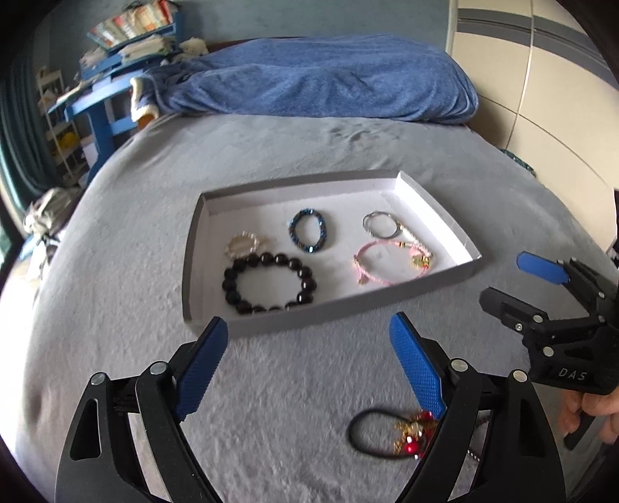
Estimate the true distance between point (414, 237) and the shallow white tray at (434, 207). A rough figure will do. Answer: 55 millimetres
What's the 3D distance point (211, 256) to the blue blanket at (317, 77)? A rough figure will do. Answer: 769 millimetres
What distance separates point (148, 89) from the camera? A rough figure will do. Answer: 546 millimetres
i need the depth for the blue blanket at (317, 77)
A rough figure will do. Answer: 672 millimetres
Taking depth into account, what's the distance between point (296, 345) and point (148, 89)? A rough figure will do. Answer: 949 millimetres
